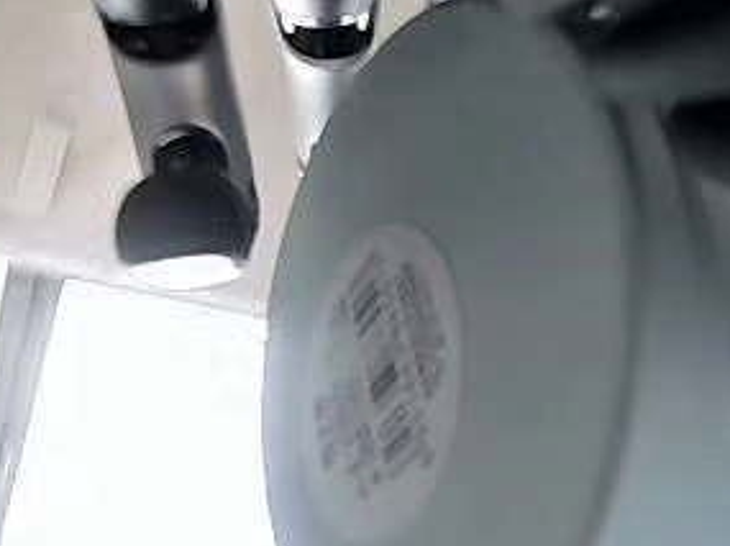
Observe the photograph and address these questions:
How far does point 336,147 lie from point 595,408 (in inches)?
2.08

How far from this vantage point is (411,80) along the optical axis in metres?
0.093

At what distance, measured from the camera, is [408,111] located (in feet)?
0.303

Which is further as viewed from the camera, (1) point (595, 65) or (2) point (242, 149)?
(2) point (242, 149)

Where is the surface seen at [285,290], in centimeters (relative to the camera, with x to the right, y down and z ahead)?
(-1.0, 0.3, 11.1)

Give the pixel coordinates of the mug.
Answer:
[508,403]

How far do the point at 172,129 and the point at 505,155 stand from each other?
7.6 cm

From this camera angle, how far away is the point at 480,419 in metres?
0.075

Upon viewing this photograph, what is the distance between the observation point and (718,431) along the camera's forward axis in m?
0.064

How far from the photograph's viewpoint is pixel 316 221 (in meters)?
0.105

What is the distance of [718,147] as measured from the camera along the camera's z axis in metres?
0.059

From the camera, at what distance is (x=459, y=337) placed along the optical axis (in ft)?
0.260

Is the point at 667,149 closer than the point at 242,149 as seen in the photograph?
Yes

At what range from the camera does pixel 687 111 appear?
61mm

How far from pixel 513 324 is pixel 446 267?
12 mm

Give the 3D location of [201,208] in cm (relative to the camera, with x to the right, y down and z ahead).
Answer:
(-2.6, -1.0, 13.7)

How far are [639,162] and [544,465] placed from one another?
27mm
